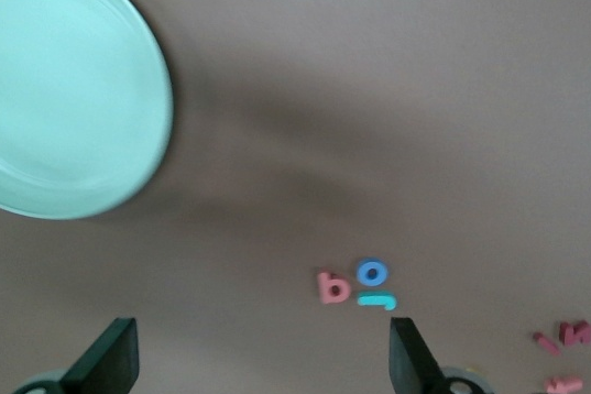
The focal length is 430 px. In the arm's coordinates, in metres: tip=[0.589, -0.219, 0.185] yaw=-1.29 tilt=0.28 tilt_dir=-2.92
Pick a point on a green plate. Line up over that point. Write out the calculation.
Green plate: pixel (54, 102)
Going straight down, the gripper lands at: (282, 157)
Gap right in the picture ~ -0.175 m
Gap up in the picture ~ 0.049 m
Picture right, in the arm's axes = (cos(yaw), sin(yaw)) = (cos(-1.29), sin(-1.29)) = (0.277, -0.961)
Picture up, in the arm's axes = (-sin(yaw), cos(yaw)) = (0.961, 0.277)
Move = gap right * picture right + gap up * picture up = -0.175 * (0.277, -0.961) + 0.049 * (0.961, 0.277) = (-0.001, 0.182) m
Target = tip + move = (0.589, -0.219) + (-0.001, 0.182) = (0.588, -0.037) m
Length of the move = sqrt((-0.001)**2 + 0.182**2) = 0.182 m
Lined up to begin with (within 0.02 m)? 0.182 >= 0.02, so no
